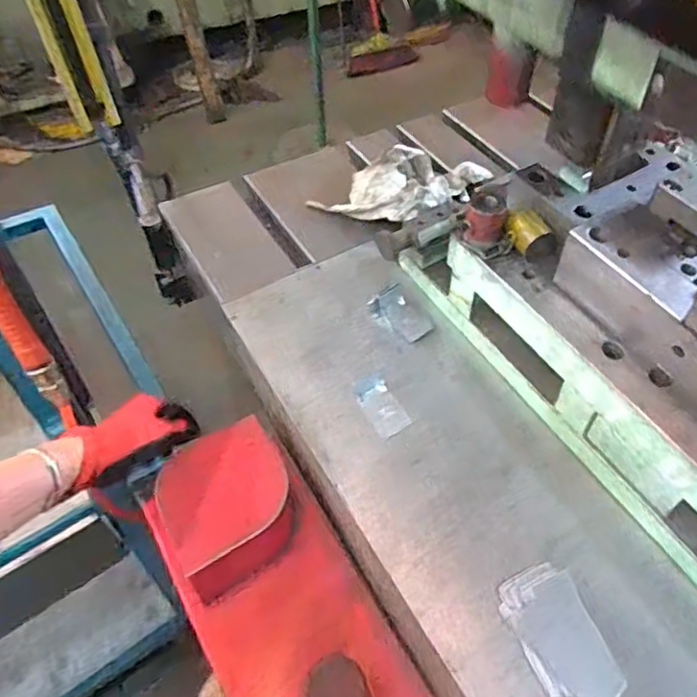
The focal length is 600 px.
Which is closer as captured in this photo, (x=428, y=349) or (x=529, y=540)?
(x=529, y=540)

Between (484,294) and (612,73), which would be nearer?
(612,73)

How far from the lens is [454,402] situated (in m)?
0.66

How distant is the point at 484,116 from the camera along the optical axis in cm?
97.5

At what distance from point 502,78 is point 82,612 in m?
1.29

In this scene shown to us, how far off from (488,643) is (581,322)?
0.29 meters

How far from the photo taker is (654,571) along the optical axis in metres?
0.54

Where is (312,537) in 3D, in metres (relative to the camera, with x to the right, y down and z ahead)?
(-0.031, 0.192, 0.674)

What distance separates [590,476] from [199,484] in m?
0.40

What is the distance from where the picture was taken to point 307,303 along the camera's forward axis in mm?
745

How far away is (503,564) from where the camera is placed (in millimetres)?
556

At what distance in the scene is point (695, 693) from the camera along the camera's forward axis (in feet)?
1.62

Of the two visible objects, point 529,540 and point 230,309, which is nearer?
point 529,540

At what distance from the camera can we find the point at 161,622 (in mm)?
1307

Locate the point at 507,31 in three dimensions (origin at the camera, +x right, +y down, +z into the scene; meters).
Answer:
(0.124, -0.248, 0.425)

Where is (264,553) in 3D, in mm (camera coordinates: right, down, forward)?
(-79, 203, 666)

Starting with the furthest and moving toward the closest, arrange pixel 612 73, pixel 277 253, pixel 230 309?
pixel 277 253, pixel 230 309, pixel 612 73

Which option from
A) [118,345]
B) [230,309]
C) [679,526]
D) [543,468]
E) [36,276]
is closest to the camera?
[679,526]

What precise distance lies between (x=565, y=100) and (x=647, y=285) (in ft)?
0.68

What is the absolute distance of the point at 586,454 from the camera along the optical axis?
593 millimetres

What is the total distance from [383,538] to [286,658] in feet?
0.49

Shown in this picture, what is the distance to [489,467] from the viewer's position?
0.61 meters

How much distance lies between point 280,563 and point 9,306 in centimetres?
35.4
